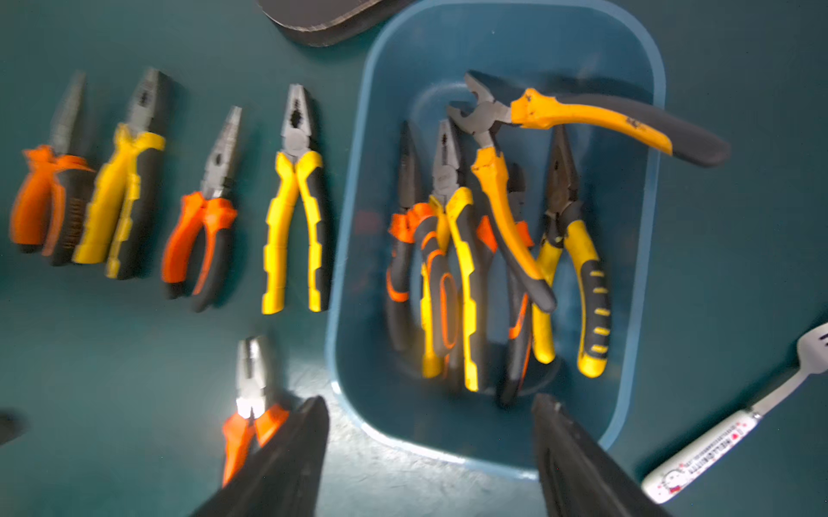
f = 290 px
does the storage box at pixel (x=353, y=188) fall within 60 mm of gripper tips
no

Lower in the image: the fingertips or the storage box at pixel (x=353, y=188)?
the fingertips

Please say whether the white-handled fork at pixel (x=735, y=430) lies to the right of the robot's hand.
yes

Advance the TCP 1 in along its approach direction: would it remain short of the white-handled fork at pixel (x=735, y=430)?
yes

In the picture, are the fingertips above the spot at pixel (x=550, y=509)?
yes

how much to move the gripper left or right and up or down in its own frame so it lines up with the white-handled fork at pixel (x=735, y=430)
right: 200 mm; down: 94 mm

